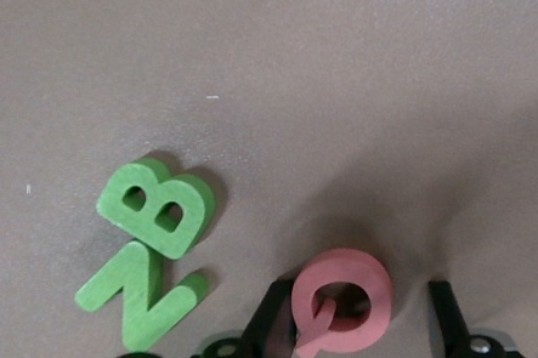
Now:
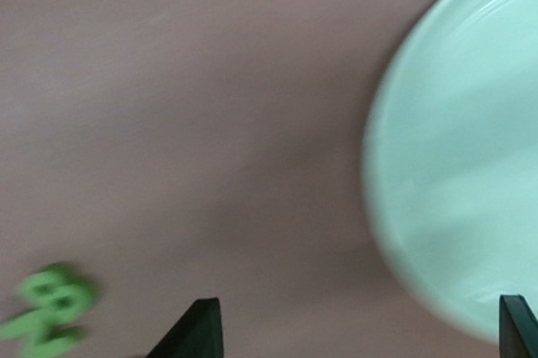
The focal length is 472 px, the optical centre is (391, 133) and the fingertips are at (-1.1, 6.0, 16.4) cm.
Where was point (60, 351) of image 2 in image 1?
[181, 315]
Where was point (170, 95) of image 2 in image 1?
out of view
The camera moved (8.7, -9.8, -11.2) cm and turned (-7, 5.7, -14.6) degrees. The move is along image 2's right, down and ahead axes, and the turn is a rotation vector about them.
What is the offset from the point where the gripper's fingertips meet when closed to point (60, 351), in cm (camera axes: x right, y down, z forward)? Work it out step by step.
Match in image 1: (181, 315)
Lens distortion: small
Without the rotation = (181, 315) rotated by (7, -5.7, 14.6) degrees = (97, 195)
Disparity in y = 195 − 351 = -156 px
Pixels from centre = 195 − 133 = 62 px
Depth = (focal length × move down − pixels from centre × move ahead) ÷ disparity = (472 × (-9.8) − 62 × (-11.2)) ÷ (-156) = (-4625.6 − (-694.4)) ÷ (-156) = -3931.2 ÷ (-156) = 25.2 cm
Right of the camera ≈ -17.9 cm
Down from the camera ≈ 11.9 cm
From the fingertips = (right, down, depth) − fingertips = (-17.9, 11.9, 25.2) − (-1.1, 6.0, 16.4) = (-16.8, 5.9, 8.8) cm
Would the fingertips close on that exact spot? no
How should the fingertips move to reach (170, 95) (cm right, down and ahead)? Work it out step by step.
Match in image 1: out of view, so can't triangulate
Depth ≈ 22.2 cm
Right of the camera = (x − centre x) × depth ÷ focal length = (170 − 391) × 22.2 ÷ 472 = -10.4 cm
Down from the camera = (y − centre y) × depth ÷ focal length = (95 − 133) × 22.2 ÷ 472 = -1.8 cm
From the fingertips = (right, down, depth) − fingertips = (-10.4, -1.8, 22.2) − (-1.1, 6.0, 16.4) = (-9.3, -7.8, 5.8) cm
Would the fingertips close on that exact spot? no
